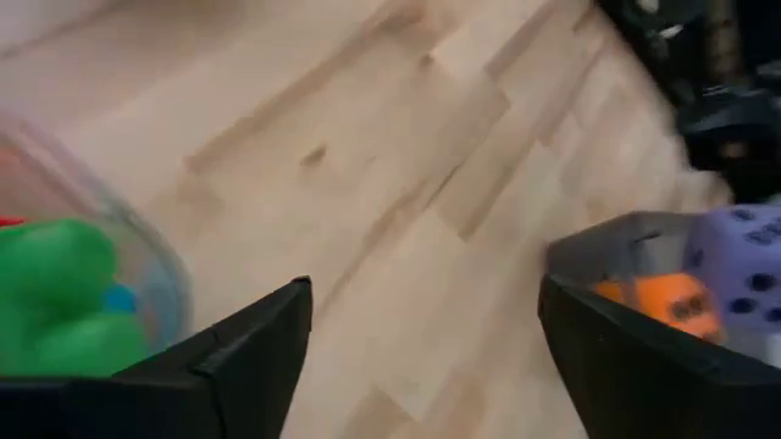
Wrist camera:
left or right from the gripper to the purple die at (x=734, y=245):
right
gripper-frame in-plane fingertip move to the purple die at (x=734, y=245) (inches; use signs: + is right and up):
(10.1, -2.6)
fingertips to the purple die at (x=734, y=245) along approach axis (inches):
7.4
